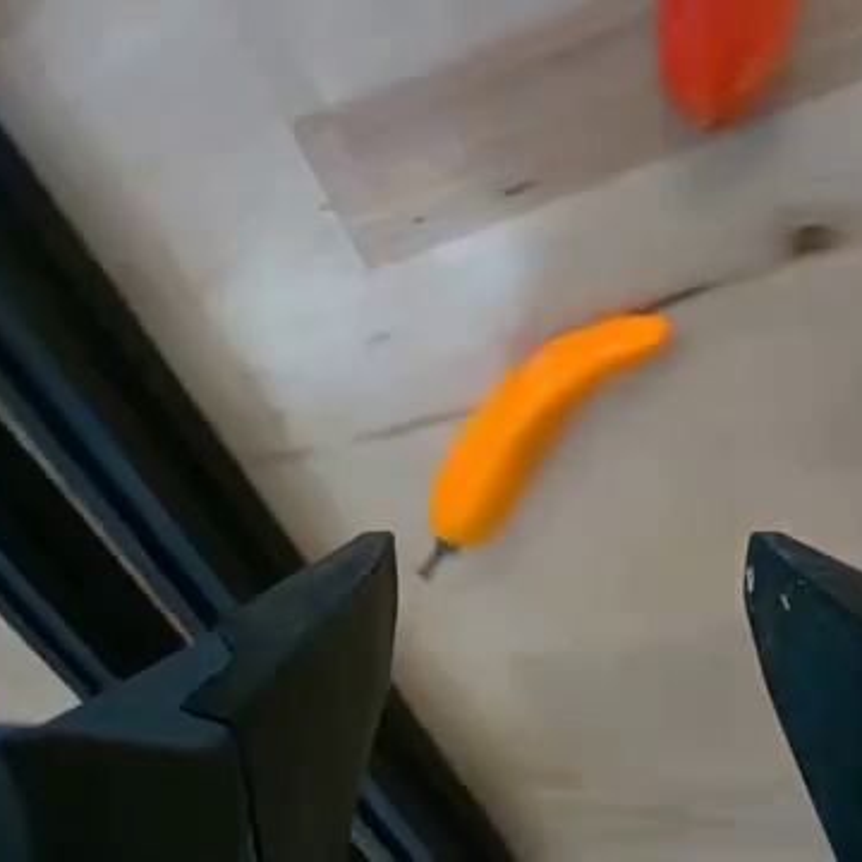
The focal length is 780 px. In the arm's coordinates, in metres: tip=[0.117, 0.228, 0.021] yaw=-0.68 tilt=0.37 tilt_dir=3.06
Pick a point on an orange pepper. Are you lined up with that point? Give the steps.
Orange pepper: pixel (542, 432)
Where the gripper would land: (625, 455)
Offset right in the picture ≈ -0.012 m
Offset up in the picture ≈ 0.008 m
Picture right, in the arm's axes = (cos(yaw), sin(yaw)) = (cos(-0.68), sin(-0.68)) = (0.778, -0.629)
Picture up, in the arm's axes = (-sin(yaw), cos(yaw)) = (0.629, 0.778)
Move = offset right × picture right + offset up × picture up = -0.012 × (0.778, -0.629) + 0.008 × (0.629, 0.778) = (-0.004, 0.014) m
New position = tip + move = (0.117, 0.228) + (-0.004, 0.014) = (0.113, 0.242) m
Length of the move = √((-0.004)² + 0.014²) = 0.015 m
Lined up (within 0.02 m)? 0.015 < 0.02, so yes
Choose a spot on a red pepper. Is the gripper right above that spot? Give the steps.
Red pepper: pixel (721, 49)
Where the gripper would land: (625, 455)
Offset right in the picture ≈ 0.008 m
Offset up in the picture ≈ 0.065 m
Picture right, in the arm's axes = (cos(yaw), sin(yaw)) = (cos(-0.68), sin(-0.68)) = (0.778, -0.629)
Picture up, in the arm's axes = (-sin(yaw), cos(yaw)) = (0.629, 0.778)
Move = offset right × picture right + offset up × picture up = 0.008 × (0.778, -0.629) + 0.065 × (0.629, 0.778) = (0.047, 0.046) m
New position = tip + move = (0.117, 0.228) + (0.047, 0.046) = (0.164, 0.274) m
Length of the move = √(0.047² + 0.046²) = 0.066 m
Lined up (within 0.02 m)? 0.066 ≥ 0.02, so no
